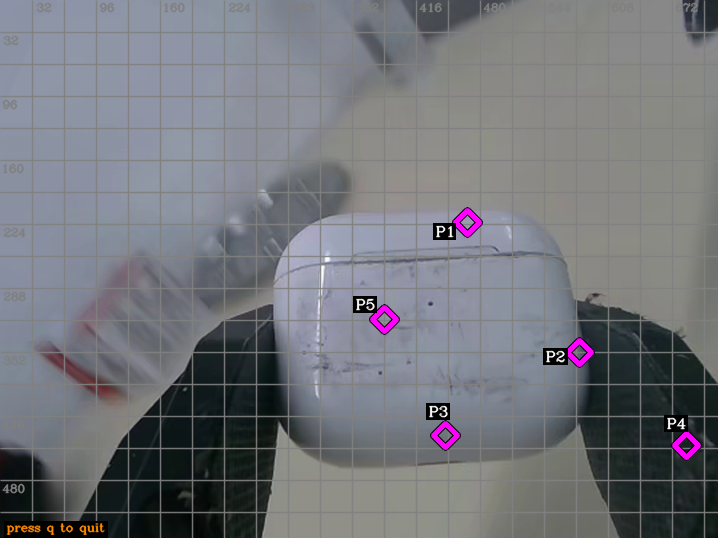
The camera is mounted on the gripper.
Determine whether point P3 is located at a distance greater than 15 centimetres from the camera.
no
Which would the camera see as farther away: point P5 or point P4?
point P5
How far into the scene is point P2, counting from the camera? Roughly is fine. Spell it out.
eight centimetres
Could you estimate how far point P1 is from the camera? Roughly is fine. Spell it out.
ten centimetres
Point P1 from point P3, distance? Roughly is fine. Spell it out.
four centimetres
